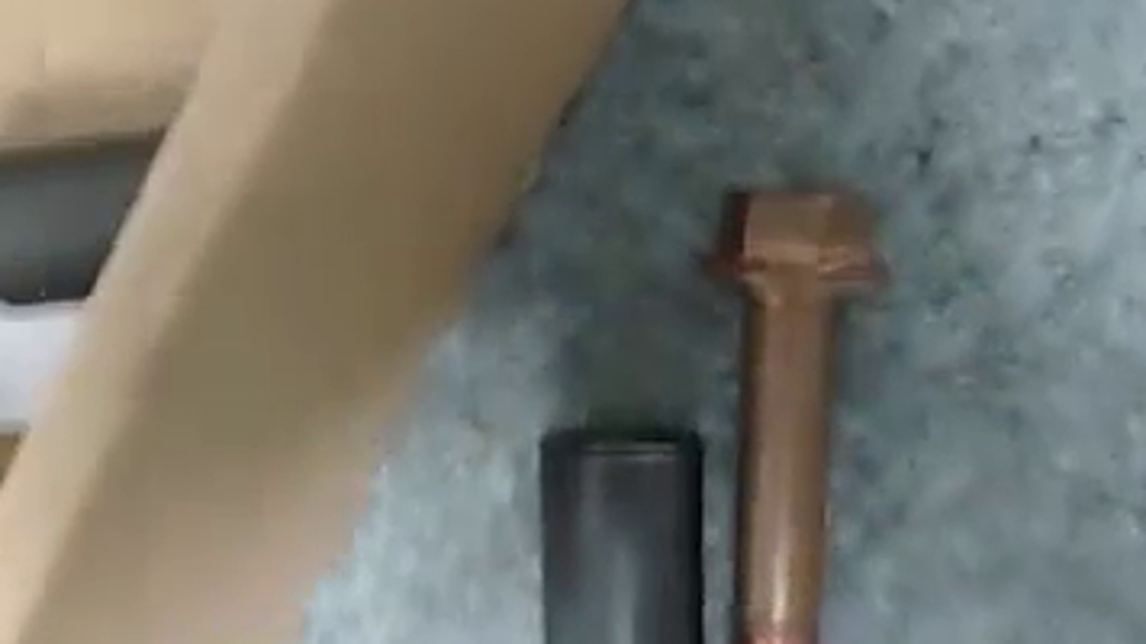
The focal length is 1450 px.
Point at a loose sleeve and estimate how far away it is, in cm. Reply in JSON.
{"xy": [622, 574], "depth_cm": 15.4}
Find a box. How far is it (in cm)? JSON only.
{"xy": [346, 210], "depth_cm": 11.7}
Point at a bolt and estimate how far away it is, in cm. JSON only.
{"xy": [774, 523], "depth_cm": 15.7}
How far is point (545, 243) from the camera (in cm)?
16.5
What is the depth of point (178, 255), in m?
0.10
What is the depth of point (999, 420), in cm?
16.1
